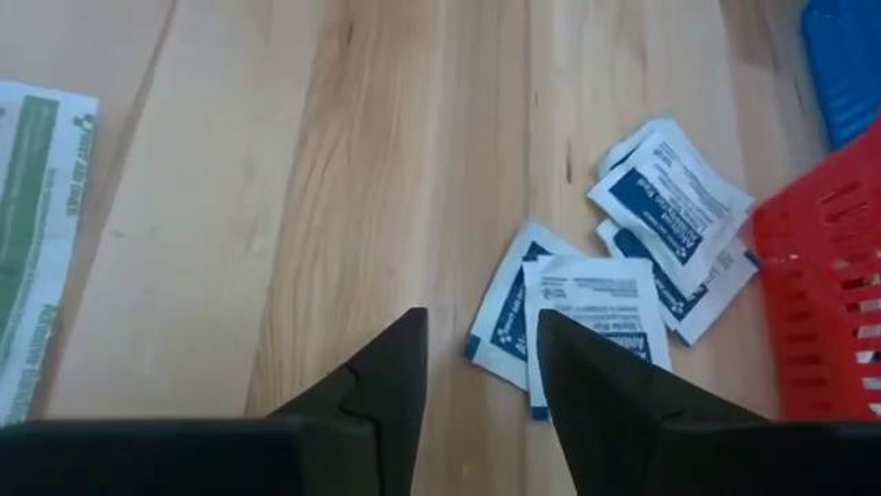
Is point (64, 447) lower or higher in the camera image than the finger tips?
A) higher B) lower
B

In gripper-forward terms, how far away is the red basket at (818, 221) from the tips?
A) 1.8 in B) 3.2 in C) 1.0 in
A

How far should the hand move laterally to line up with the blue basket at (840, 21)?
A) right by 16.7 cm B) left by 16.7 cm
A

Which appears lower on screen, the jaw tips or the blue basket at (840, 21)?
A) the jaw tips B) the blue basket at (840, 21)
A

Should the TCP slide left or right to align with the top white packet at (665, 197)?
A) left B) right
B

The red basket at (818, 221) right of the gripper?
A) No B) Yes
B

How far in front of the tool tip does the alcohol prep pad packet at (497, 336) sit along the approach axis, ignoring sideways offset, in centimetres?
2.2 cm.

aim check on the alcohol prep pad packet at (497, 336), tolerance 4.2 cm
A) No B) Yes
B

